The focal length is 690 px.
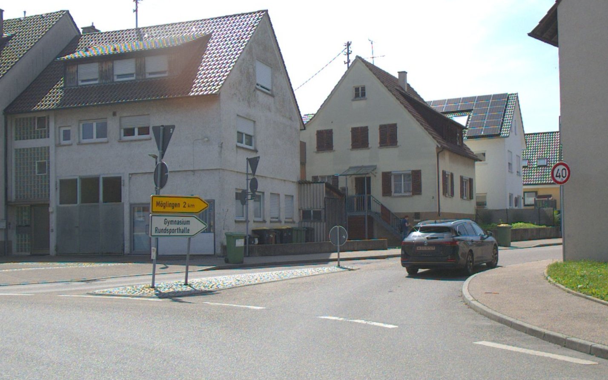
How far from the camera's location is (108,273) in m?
21.5

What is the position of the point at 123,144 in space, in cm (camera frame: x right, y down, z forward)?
(-771, -185, 2941)

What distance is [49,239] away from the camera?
33.3m

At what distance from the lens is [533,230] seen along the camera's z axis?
41.5 m

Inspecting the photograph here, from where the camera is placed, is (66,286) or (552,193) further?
(552,193)

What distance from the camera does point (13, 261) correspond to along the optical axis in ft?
89.0

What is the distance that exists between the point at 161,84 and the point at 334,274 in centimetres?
1378

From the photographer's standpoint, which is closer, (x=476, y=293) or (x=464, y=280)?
(x=476, y=293)

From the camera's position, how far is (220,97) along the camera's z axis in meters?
28.0

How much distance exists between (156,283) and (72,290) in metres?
2.24

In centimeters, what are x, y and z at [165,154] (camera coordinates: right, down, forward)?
(-574, -140, 2866)

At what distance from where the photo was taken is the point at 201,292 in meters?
15.3

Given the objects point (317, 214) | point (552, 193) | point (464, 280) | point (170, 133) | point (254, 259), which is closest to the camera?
point (464, 280)

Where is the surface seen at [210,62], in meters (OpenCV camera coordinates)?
(-4.01, -5.26, 29.83)

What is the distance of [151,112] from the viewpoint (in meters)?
29.0

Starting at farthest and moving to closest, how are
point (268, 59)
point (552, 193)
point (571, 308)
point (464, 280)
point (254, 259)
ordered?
point (552, 193)
point (268, 59)
point (254, 259)
point (464, 280)
point (571, 308)

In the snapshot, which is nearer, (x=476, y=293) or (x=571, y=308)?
(x=571, y=308)

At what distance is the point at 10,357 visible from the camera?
300 inches

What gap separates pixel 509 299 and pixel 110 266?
1535cm

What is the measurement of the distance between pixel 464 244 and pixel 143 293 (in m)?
8.48

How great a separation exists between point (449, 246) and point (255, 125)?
49.7 ft

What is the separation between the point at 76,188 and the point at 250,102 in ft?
29.3

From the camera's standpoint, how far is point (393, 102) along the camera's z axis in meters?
39.4
